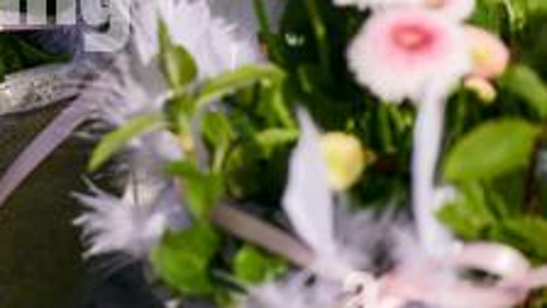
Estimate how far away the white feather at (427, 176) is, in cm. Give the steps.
Edge pixels: (427, 88), (431, 253)
Physical size ≈ 5.1 cm
Size in the image = √((431 − 427)² + (253 − 88)²) = 165 px
Focal length ≈ 2790 px
Distance = focal length × physical size ÷ size in the image = 2790 × 5.1 ÷ 165 = 86.2 cm
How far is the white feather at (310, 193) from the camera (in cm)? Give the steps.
Edge pixels: (303, 108), (312, 251)
Physical size ≈ 4.4 cm
Size in the image = √((312 − 303)² + (251 − 108)²) = 143 px
Distance = focal length × physical size ÷ size in the image = 2790 × 4.4 ÷ 143 = 85.8 cm
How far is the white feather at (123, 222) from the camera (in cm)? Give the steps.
Edge pixels: (73, 222), (186, 222)
Physical size ≈ 3.7 cm
Size in the image = 186 − 73 = 113 px
Distance = focal length × physical size ÷ size in the image = 2790 × 3.7 ÷ 113 = 91.4 cm
